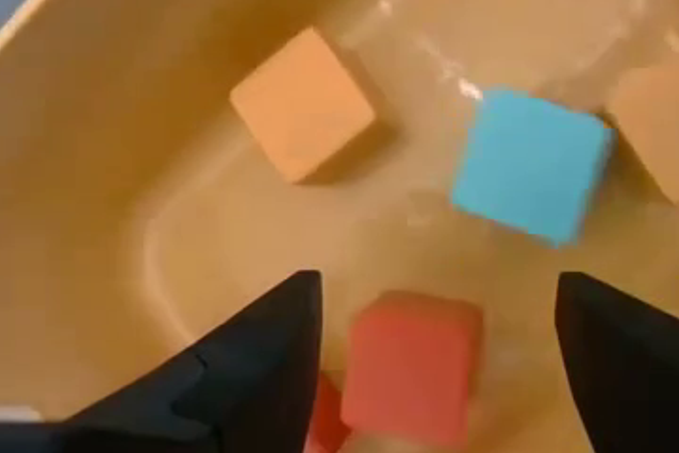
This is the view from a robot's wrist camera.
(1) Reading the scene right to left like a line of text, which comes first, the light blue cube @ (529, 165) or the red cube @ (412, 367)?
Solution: the light blue cube
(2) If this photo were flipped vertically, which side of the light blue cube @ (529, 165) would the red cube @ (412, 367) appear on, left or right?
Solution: left
